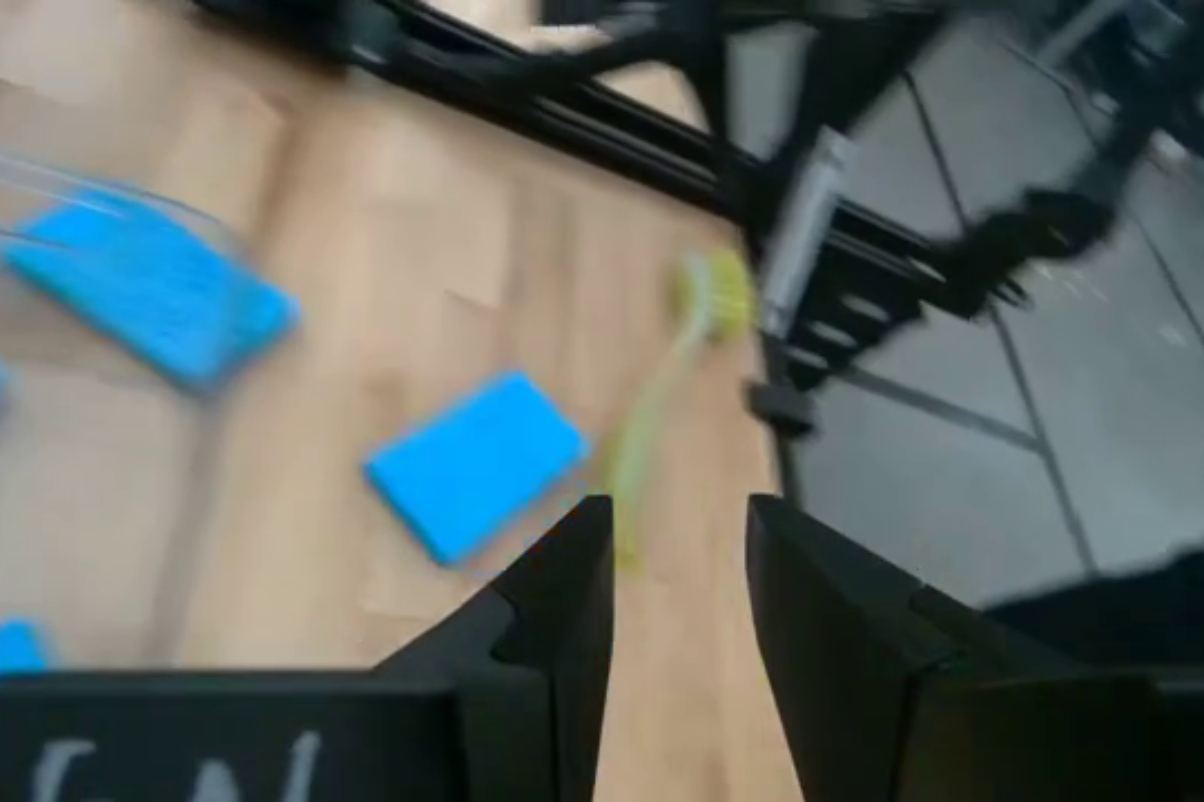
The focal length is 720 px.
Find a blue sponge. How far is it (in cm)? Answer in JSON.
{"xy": [462, 471], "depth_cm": 35.3}
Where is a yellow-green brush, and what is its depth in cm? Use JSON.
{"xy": [714, 281], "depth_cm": 49.9}
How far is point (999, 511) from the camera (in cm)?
203.5
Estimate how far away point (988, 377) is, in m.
2.373
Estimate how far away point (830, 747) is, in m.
0.075
